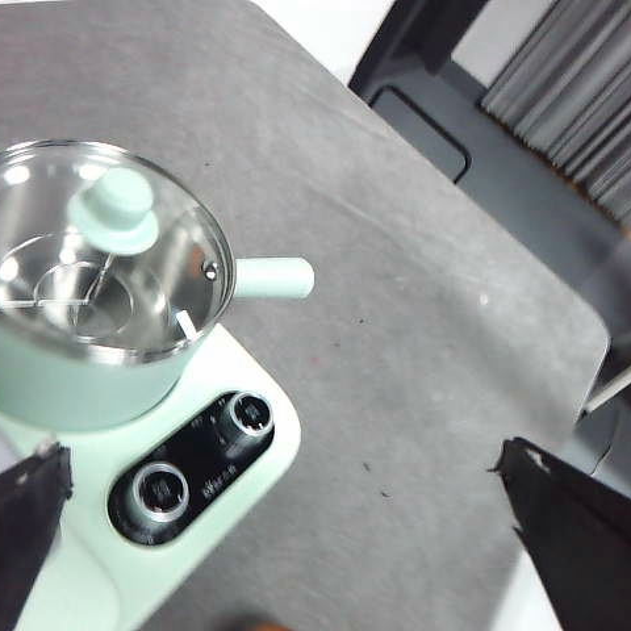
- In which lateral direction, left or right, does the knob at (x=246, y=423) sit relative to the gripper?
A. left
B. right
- A. left
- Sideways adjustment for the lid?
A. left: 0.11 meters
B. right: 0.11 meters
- A. left: 0.11 meters
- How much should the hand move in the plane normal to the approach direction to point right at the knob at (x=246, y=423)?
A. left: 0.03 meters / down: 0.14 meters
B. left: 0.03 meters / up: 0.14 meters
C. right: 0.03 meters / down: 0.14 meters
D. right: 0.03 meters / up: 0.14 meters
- A. left: 0.03 meters / down: 0.14 meters
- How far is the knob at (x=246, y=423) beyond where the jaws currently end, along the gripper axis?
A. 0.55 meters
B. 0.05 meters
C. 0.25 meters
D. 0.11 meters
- C. 0.25 meters
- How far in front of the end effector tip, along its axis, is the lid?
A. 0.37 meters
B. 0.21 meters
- B. 0.21 meters
